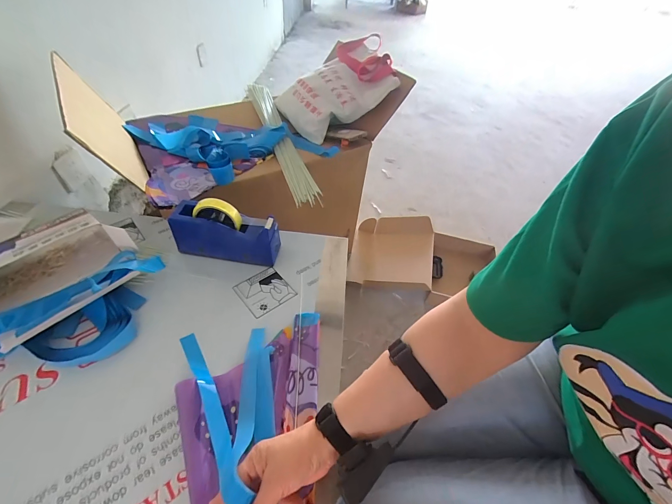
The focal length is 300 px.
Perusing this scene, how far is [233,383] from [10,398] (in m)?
0.31

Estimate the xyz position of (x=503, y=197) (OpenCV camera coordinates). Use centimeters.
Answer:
(83.6, -27.0, 152.3)

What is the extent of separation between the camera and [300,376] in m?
0.49

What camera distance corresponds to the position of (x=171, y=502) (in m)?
0.38

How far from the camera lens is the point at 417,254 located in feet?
4.11

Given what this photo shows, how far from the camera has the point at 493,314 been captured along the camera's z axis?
31.4cm

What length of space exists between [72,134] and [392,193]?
125.5 cm

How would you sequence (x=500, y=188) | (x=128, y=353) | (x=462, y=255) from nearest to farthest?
(x=128, y=353)
(x=462, y=255)
(x=500, y=188)

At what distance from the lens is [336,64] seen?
910 millimetres

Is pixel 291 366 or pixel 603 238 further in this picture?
pixel 291 366

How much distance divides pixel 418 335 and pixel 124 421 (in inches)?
16.97

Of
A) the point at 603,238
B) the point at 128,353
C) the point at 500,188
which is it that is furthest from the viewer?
the point at 500,188

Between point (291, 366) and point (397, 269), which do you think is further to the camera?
point (397, 269)

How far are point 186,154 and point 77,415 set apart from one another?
62.5 centimetres

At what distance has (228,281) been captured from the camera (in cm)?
60.9

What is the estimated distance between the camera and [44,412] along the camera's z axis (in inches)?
17.07

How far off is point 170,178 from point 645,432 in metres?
0.86

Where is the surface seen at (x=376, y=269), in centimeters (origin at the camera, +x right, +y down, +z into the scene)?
(16.7, 7.3, 125.1)

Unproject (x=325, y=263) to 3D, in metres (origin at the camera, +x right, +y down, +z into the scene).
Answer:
(-0.023, 0.026, 0.664)

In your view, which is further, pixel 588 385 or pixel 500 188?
pixel 500 188

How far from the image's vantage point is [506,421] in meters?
0.41

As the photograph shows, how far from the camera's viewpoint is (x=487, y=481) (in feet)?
1.22

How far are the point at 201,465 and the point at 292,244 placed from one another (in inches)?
16.34
